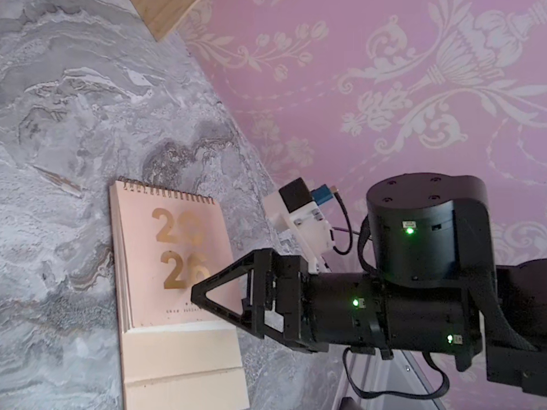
1. Does the gap between the lens and the spot at (x=267, y=288) exceed 0.4 m? True or false?
false
2. Work out whether the spot at (x=488, y=281) or the spot at (x=177, y=90) is the more distant one.
spot at (x=177, y=90)
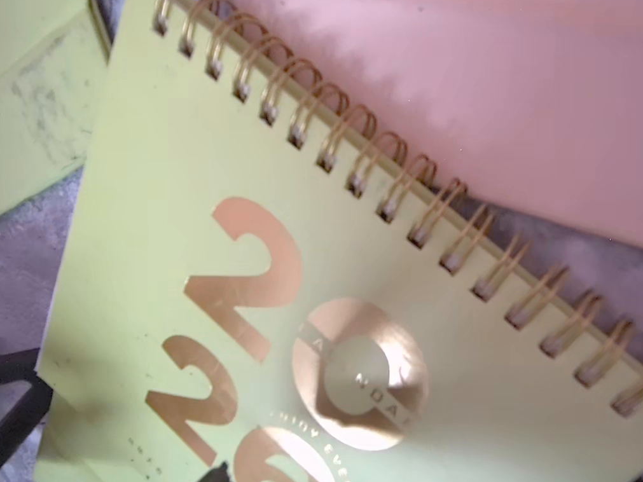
3. Does the gap between the lens and the spot at (x=493, y=46) exceed 0.2 m? True or false?
false
4. Work out whether the spot at (x=69, y=55) or the spot at (x=640, y=422) is the more distant one.
spot at (x=69, y=55)
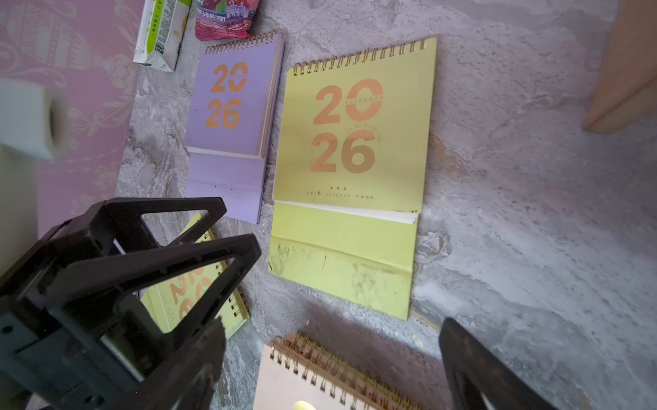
5. Does the gap between the lens and the spot at (x=584, y=379) exceed 0.097 m? True or false?
true
6. Work out whether the spot at (x=87, y=55) or the spot at (x=159, y=273) is the more distant one.
spot at (x=87, y=55)
